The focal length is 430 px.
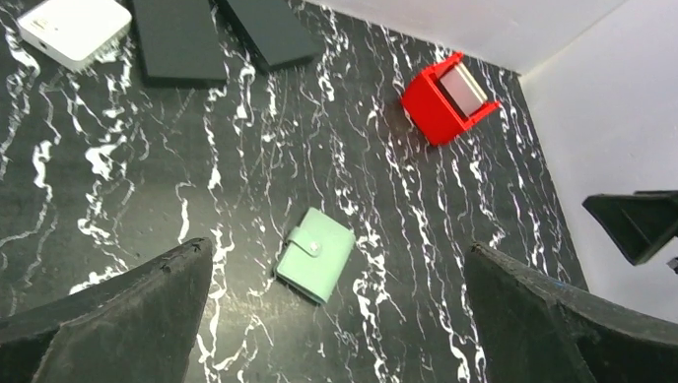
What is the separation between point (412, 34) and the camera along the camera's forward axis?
85.9 centimetres

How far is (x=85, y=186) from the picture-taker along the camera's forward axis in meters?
0.45

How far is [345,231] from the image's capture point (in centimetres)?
56.9

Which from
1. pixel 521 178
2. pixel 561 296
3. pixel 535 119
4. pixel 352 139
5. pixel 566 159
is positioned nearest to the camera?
pixel 561 296

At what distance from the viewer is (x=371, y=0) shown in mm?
765

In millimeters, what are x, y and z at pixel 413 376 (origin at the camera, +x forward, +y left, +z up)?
(554, -98, -244)

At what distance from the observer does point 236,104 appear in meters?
0.58

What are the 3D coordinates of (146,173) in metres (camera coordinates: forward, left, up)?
(0.485, 0.219, 0.020)

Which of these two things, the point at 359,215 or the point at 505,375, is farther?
the point at 359,215

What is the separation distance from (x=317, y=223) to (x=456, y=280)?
253mm

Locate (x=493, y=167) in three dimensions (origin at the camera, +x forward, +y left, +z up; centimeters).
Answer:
(81.7, -29.7, 4.5)

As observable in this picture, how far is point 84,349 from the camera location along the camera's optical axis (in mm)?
77

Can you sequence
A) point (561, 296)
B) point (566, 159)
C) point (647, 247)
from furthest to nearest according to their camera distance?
point (566, 159), point (647, 247), point (561, 296)

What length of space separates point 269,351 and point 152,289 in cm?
40.4

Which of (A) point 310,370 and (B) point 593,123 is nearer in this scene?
(A) point 310,370

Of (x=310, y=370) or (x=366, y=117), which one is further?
(x=366, y=117)

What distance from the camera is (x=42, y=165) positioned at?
436 millimetres

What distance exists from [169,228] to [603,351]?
467 mm

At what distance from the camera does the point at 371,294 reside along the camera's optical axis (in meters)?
0.57

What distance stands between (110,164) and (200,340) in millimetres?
215

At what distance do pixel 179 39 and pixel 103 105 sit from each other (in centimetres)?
13.3

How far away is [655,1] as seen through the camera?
792 mm

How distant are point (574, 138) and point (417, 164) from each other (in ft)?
1.39
